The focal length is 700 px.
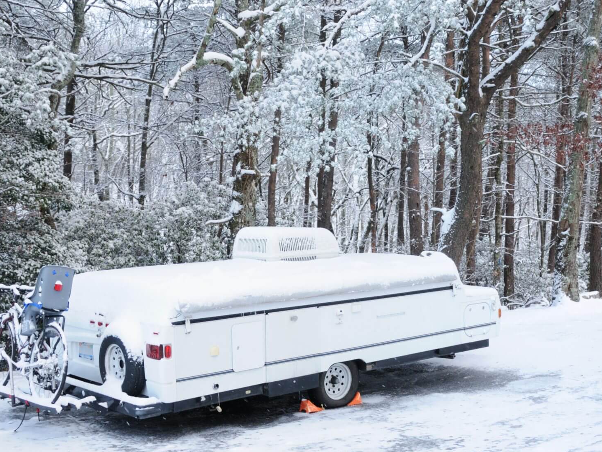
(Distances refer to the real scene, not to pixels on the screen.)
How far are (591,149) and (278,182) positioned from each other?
18.0 m

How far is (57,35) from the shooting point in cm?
1870

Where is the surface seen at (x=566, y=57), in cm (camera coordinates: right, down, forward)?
(943, -598, 2435)

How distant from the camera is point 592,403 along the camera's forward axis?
7760mm

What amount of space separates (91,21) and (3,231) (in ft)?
34.4

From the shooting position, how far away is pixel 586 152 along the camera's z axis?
1678cm

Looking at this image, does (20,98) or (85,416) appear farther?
(20,98)

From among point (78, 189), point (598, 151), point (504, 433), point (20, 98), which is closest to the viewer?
point (504, 433)

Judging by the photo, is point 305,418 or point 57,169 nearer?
point 305,418

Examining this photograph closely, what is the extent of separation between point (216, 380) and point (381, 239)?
3398 centimetres

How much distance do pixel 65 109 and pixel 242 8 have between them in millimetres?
9289

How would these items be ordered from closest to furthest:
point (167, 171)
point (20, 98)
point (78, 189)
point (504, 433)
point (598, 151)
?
point (504, 433) → point (20, 98) → point (78, 189) → point (598, 151) → point (167, 171)

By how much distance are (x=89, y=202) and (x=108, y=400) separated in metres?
10.0

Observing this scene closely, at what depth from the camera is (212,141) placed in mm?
25141

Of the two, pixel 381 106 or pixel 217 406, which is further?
pixel 381 106

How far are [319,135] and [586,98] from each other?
639 cm

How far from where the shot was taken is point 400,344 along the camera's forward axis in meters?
8.62

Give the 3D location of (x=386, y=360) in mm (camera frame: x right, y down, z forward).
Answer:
(1042, 1632, 8469)

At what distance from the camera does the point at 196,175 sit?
28018mm

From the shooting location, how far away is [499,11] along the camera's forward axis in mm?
14325

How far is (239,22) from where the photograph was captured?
15.7m

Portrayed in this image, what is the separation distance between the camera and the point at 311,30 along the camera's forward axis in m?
23.1

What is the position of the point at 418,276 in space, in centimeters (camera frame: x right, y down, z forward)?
(150, 64, 885)
